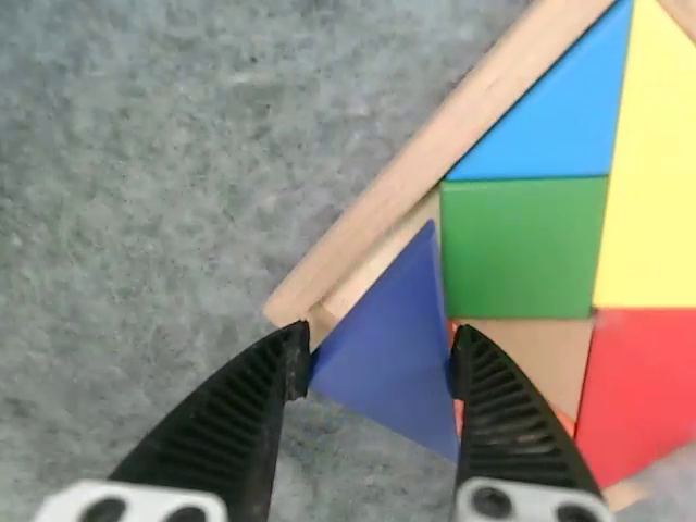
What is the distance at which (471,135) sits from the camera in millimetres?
110

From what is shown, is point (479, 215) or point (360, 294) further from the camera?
point (360, 294)

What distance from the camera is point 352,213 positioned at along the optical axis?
12.1 cm

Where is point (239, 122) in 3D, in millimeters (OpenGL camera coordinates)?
(-30, 35, -122)

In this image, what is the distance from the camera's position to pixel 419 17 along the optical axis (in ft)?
0.358

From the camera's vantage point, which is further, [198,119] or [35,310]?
[35,310]

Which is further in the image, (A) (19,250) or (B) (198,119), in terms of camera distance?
(A) (19,250)

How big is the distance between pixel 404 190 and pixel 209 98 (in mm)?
53

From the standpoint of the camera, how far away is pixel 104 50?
0.387 feet

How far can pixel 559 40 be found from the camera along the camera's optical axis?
101mm

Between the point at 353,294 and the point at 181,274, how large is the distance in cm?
5.1

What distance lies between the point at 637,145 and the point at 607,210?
0.050ft

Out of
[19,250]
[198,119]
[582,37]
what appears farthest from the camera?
[19,250]

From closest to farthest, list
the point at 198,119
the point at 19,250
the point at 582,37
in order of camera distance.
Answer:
the point at 582,37 → the point at 198,119 → the point at 19,250

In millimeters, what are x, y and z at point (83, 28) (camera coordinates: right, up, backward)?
(-65, 55, -116)

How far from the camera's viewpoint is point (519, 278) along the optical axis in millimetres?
123

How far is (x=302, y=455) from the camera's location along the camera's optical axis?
169 millimetres

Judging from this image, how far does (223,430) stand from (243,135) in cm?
7.1

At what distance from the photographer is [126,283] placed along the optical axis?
0.145 m

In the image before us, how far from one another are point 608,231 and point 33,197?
5.92 inches

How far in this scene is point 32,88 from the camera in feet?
0.404

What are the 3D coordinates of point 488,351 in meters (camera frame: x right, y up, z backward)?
(0.029, -0.020, -0.111)
